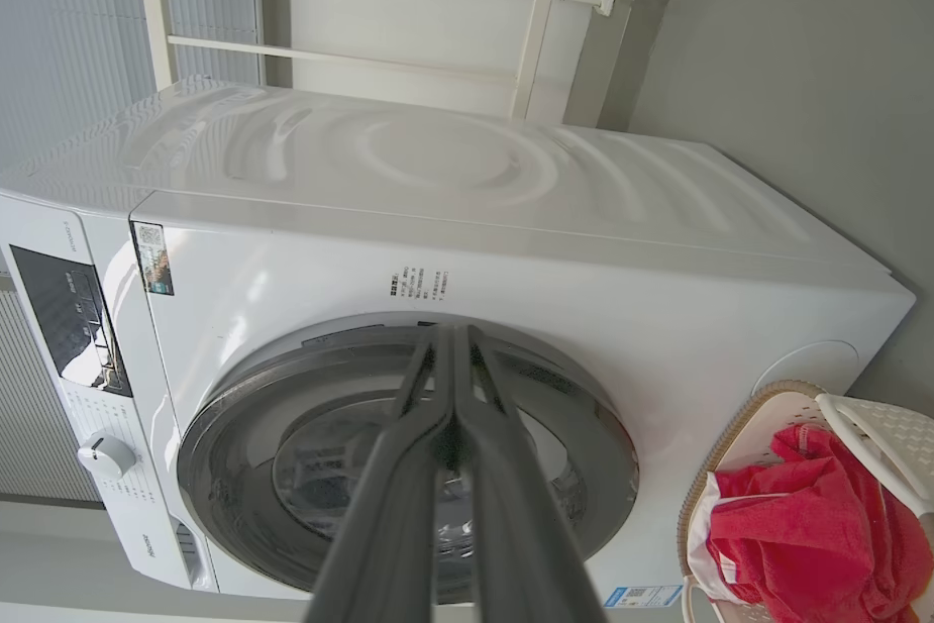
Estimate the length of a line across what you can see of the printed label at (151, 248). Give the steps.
Actual span ≈ 6.0 cm
Edges: (146, 224), (160, 293)
Span in the image = √((160 − 146)² + (293 − 224)²) = 70 px
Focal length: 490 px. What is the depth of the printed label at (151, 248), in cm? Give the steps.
Distance = focal length × actual span ÷ span in the image = 490 × 6.0 ÷ 70 = 42.0 cm
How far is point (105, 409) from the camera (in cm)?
50.4
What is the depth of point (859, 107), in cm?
53.6
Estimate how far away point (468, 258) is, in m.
0.405
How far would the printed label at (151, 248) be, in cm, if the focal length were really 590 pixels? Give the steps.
Distance = focal length × actual span ÷ span in the image = 590 × 6.0 ÷ 70 = 50.6 cm
